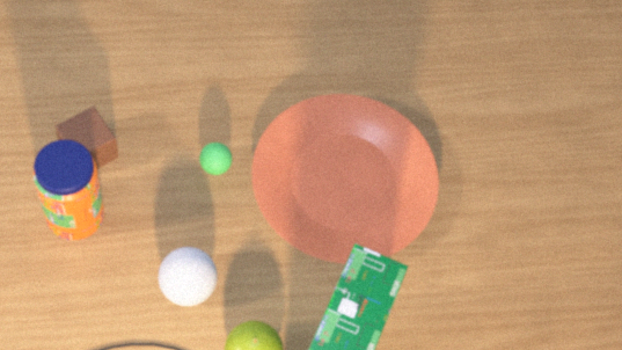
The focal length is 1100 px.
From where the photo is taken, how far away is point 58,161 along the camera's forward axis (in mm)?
1187

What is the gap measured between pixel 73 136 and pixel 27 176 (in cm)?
8.3

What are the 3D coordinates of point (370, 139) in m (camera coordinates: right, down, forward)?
(0.074, -0.045, 1.386)

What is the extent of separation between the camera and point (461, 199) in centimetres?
136.7

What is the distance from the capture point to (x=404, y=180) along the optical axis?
53.66 inches

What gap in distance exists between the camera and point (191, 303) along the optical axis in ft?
4.06

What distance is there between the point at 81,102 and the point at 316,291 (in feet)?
1.25

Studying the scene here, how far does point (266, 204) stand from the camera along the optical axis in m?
1.32

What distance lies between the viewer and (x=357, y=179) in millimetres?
1361

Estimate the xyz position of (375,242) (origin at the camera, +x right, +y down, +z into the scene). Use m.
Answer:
(0.078, 0.081, 1.317)

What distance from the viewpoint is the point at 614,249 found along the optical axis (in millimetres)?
1358

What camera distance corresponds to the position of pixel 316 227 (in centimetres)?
132.5

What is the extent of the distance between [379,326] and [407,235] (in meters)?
0.26
